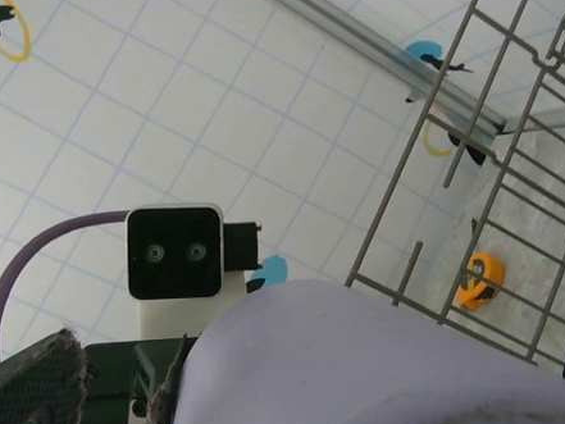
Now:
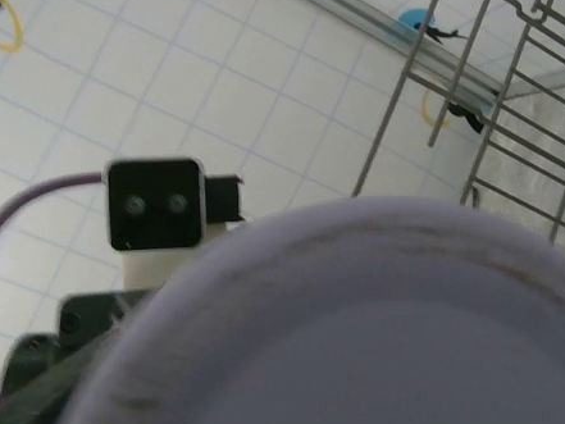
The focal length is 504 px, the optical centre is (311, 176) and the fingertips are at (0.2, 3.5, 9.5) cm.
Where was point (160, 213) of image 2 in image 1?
[179, 261]
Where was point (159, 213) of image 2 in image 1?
[177, 261]
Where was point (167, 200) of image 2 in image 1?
[186, 249]
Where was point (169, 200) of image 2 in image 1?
[189, 249]
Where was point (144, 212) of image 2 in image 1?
[162, 259]
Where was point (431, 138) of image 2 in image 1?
[446, 180]
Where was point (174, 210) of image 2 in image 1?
[193, 259]
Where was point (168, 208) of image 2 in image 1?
[187, 256]
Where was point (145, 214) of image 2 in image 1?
[163, 262]
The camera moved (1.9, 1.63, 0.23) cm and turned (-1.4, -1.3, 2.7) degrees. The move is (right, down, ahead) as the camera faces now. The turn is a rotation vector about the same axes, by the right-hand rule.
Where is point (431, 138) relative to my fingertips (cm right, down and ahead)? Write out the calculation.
In image 1: (446, 180)
Lens distortion: small
Without the rotation = (446, 180) rotated by (1.4, 1.3, -2.7) degrees = (458, 161)
Parallax in x = 458 - 431 = 27 px
Pixels from centre = 458 - 311 = 147 px
Depth = (focal length · move right - pixels from centre · move ahead) / parallax = (504 · 1.9 - 147 · 0.23) / 27 = (957.6 - 33.81) / 27 = 923.79 / 27 = 34.2 cm
Right of the camera = (x - centre x) · depth / focal length = (431 - 311) · 34.2 / 504 = 8.1 cm
Down from the camera = (y - centre y) · depth / focal length = (138 - 176) · 34.2 / 504 = -2.6 cm
Offset = (right, down, depth) - fingertips = (8.1, -2.6, 34.2) - (0.2, 3.5, 9.5) = (7.9, -6.1, 24.7) cm
Between the fingers? no
